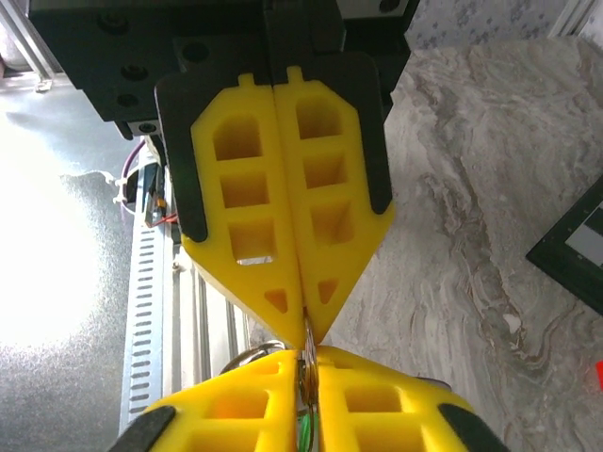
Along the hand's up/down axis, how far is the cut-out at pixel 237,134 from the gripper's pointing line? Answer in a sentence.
The TCP, moving up or down in the tool frame to center on the cut-out at pixel 237,134, needs to go 55 mm up.

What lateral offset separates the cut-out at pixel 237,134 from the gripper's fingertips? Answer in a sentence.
The horizontal offset in the image from the tool tip to the cut-out at pixel 237,134 is 16 mm to the left.

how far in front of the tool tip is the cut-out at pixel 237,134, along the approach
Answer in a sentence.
In the gripper's forward direction, the gap from the tips to the cut-out at pixel 237,134 measures 18 mm.

